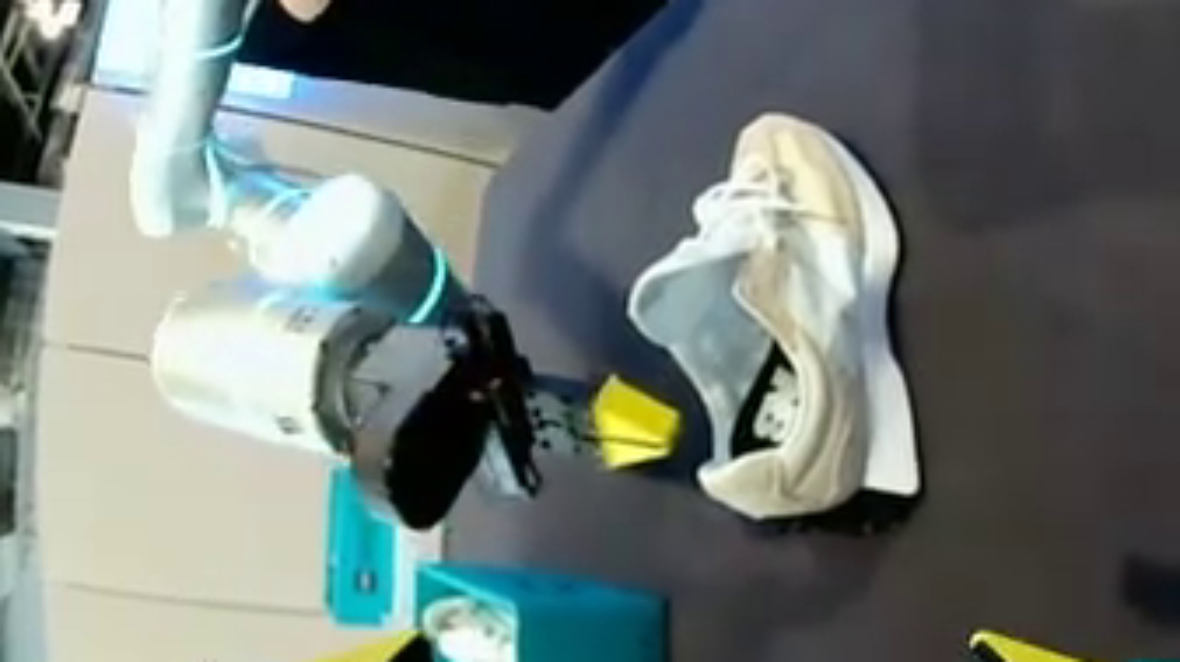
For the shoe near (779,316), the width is 6.1 in.
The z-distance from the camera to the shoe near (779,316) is 15.8 in.
